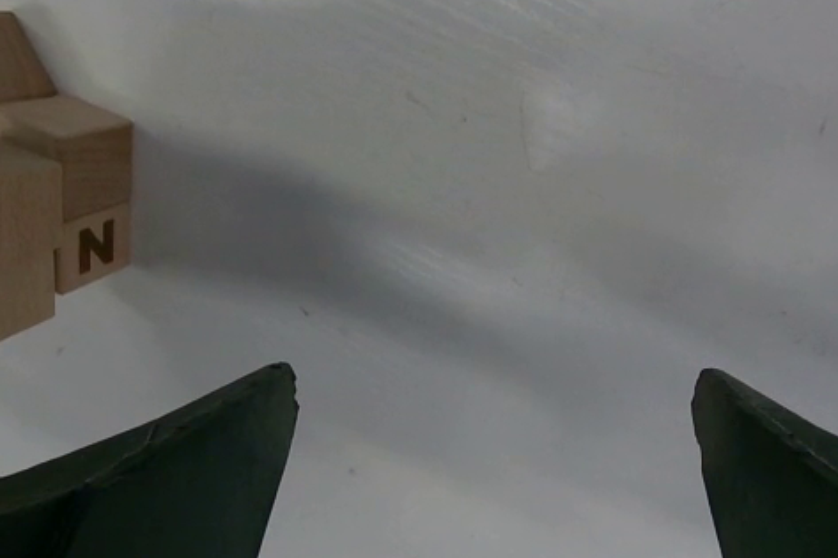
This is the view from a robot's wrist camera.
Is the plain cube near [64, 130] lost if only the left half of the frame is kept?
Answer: no
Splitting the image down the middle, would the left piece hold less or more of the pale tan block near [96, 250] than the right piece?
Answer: more
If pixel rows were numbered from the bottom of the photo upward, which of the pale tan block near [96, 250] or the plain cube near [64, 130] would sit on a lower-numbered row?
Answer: the pale tan block
